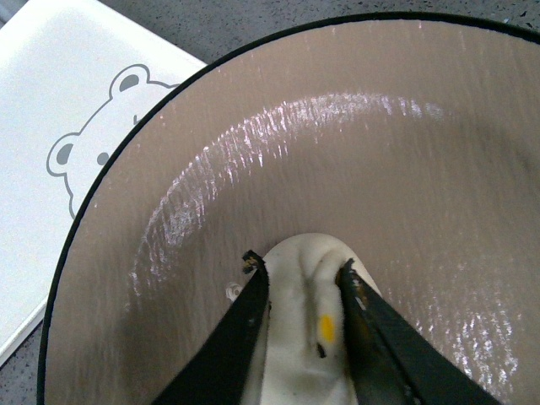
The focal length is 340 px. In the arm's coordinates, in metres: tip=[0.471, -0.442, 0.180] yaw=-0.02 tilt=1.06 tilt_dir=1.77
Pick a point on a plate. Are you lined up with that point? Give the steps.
Plate: at (380, 131)
Where the gripper would land if lowered straight down: (299, 278)
Offset right in the picture ≈ 0.032 m
Offset up in the picture ≈ 0.065 m
Picture right, in the arm's axes = (cos(yaw), sin(yaw)) = (cos(-0.02), sin(-0.02)) = (1.000, -0.020)
Picture up, in the arm's axes = (-sin(yaw), cos(yaw)) = (0.020, 1.000)
Move = offset right · picture right + offset up · picture up = 0.032 · (1.000, -0.020) + 0.065 · (0.020, 1.000) = (0.033, 0.064) m
New position = tip + move = (0.471, -0.442) + (0.033, 0.064) = (0.504, -0.378) m
Length of the move = √(0.033² + 0.064²) = 0.072 m
Lined up (within 0.02 m)? 0.072 ≥ 0.02, so no
